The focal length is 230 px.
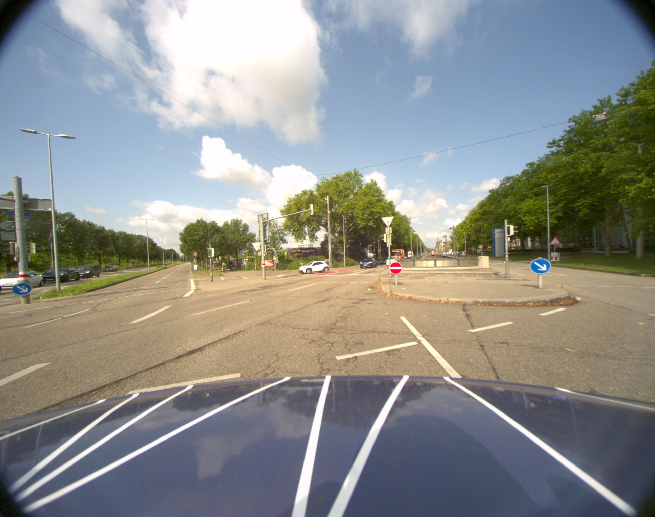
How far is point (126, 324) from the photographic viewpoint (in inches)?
292

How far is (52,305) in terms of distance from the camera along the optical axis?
37.9 ft

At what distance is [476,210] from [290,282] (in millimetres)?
82970

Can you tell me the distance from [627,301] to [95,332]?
18.0 meters

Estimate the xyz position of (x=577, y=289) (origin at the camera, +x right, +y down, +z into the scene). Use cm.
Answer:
(1199, 138, 1109)

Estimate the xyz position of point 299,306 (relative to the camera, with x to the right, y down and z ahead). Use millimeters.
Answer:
(-1116, 1739, 8764)

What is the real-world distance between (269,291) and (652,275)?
23.5m

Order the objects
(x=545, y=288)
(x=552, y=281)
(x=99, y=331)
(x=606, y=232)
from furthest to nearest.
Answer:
(x=606, y=232) → (x=552, y=281) → (x=545, y=288) → (x=99, y=331)

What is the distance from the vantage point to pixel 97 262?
72529 millimetres

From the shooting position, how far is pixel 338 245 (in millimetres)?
38992

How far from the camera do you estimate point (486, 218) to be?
6176cm

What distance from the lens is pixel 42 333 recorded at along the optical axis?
675cm

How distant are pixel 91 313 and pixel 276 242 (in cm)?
2595

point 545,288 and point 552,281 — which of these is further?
point 552,281

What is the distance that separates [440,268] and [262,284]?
14060mm

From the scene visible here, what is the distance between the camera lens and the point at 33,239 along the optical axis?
36497 millimetres

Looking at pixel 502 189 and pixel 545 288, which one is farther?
pixel 502 189

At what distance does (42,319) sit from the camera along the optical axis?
8528 millimetres

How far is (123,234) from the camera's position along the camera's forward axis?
73350 millimetres

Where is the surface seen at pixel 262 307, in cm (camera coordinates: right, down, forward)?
(-266, 185, 926)

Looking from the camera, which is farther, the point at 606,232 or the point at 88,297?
the point at 606,232

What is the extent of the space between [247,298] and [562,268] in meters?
28.2

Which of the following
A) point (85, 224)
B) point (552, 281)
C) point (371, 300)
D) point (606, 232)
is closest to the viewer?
point (371, 300)
